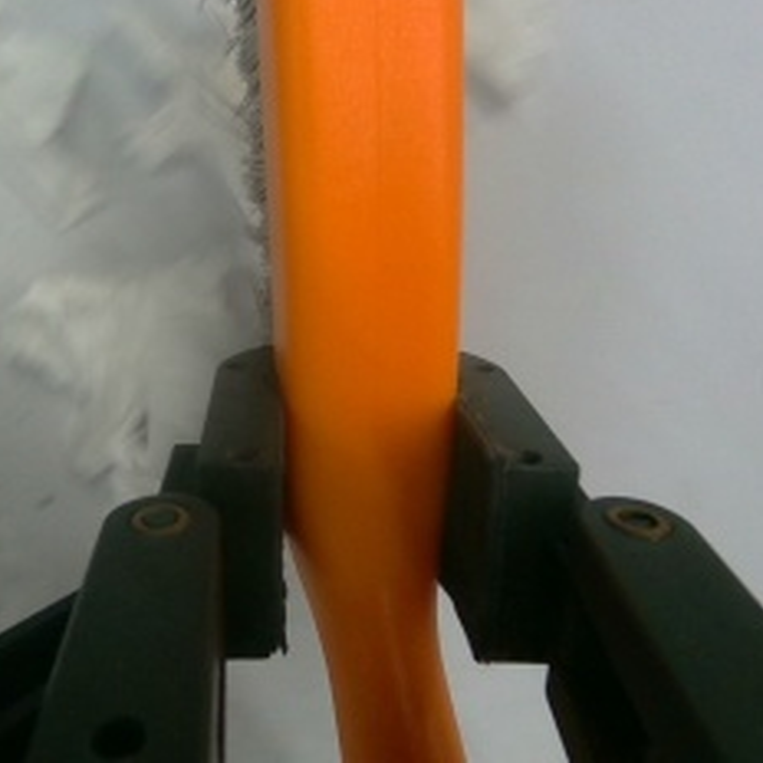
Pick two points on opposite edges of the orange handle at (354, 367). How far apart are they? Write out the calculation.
Real size ≈ 2.3 cm
Endpoints: (279, 368), (460, 367)
Size in the image = sqrt((460 - 279)^2 + (368 - 367)^2) = 181 px
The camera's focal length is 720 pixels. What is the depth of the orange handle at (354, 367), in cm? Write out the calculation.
Depth = focal length * real size / size in the image = 720 * 2.3 / 181 = 9.1 cm
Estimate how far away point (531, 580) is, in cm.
7.7
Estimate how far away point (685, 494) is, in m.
0.19
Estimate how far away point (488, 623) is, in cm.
7.9
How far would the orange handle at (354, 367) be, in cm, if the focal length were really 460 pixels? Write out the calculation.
Depth = focal length * real size / size in the image = 460 * 2.3 / 181 = 5.8 cm
